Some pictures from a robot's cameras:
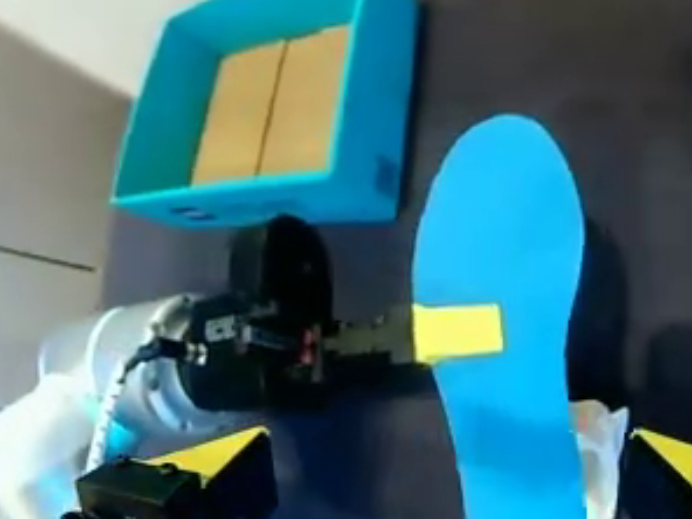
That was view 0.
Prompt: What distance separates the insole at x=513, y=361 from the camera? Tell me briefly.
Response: The camera is 21.3 centimetres from the insole at x=513, y=361.

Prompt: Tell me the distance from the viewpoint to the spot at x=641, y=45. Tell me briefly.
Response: The camera is 43.3 centimetres from the spot at x=641, y=45.

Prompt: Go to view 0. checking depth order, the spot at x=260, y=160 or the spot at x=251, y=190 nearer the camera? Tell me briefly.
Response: The spot at x=251, y=190 is closer.

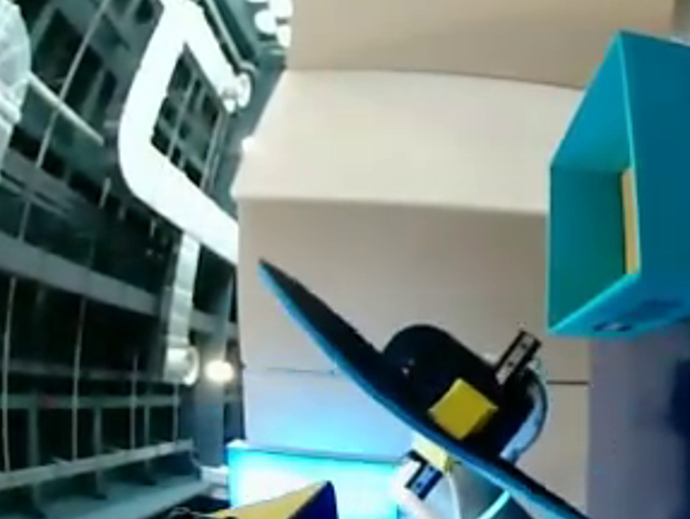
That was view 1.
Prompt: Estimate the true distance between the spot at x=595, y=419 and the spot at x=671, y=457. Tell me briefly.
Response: roughly 34.3 centimetres

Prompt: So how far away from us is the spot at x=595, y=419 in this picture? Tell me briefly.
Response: Close to 84.7 centimetres.

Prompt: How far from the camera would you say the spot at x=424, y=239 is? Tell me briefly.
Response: It's roughly 180.8 centimetres from the lens.

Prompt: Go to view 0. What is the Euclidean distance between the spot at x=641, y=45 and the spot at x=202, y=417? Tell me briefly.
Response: Close to 54.8 centimetres.

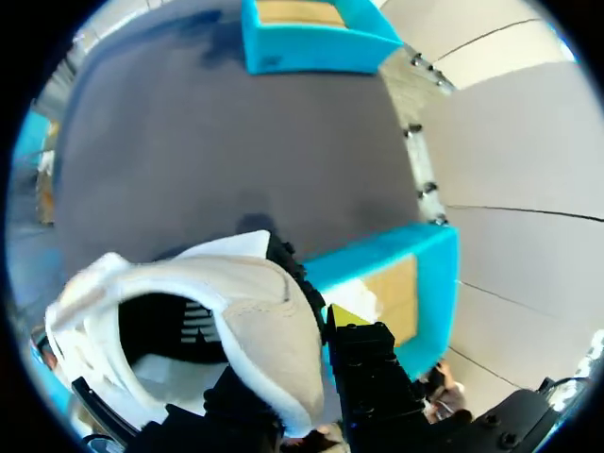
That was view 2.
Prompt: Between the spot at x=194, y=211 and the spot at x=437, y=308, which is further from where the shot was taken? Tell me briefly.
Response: The spot at x=437, y=308, by depth.

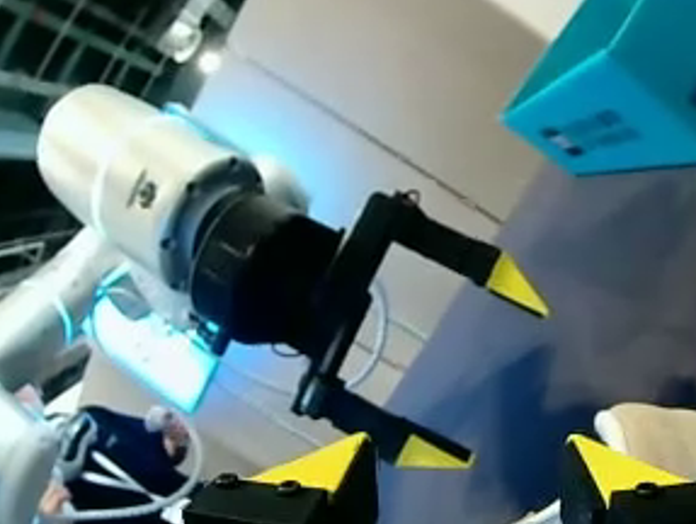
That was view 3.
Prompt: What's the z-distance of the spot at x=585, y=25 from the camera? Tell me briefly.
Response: The camera is 65.8 centimetres from the spot at x=585, y=25.

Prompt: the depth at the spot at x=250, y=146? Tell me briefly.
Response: The depth is 204.2 centimetres.

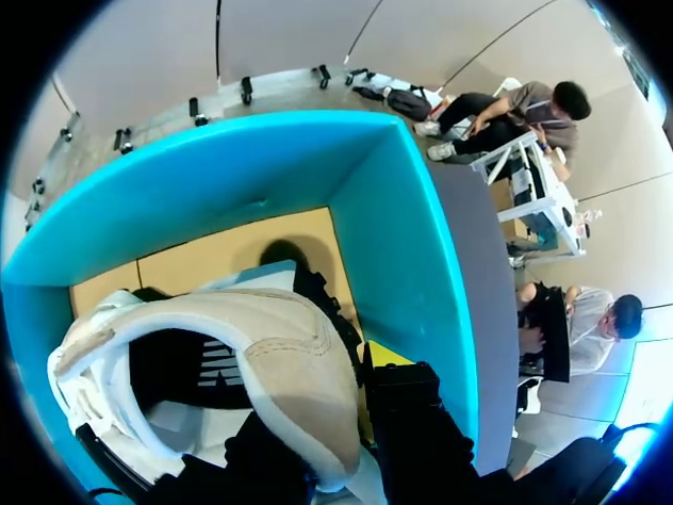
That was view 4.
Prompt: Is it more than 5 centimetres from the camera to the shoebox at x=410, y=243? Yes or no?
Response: yes

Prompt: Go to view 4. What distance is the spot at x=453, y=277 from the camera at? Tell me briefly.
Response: That's 9.6 centimetres.

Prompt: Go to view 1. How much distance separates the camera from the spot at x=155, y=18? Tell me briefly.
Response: Depth: 502.7 centimetres.

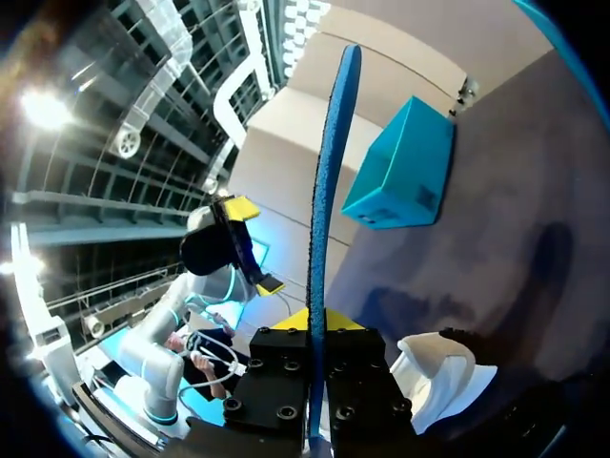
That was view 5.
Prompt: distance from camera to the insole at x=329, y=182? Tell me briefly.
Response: 8.0 centimetres or so.

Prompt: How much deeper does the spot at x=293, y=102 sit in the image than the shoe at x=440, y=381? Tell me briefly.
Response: My estimate is 158.5 centimetres.

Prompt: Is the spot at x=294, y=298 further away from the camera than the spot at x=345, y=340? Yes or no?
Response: yes

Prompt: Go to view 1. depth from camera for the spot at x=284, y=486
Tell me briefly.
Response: Approximately 168.6 centimetres.

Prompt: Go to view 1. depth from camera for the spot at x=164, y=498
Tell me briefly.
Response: It's about 604.0 centimetres away.

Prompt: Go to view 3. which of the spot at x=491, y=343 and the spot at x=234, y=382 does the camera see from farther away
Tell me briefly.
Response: Farther: the spot at x=234, y=382

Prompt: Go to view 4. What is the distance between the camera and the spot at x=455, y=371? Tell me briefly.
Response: Somewhere near 10.1 centimetres.

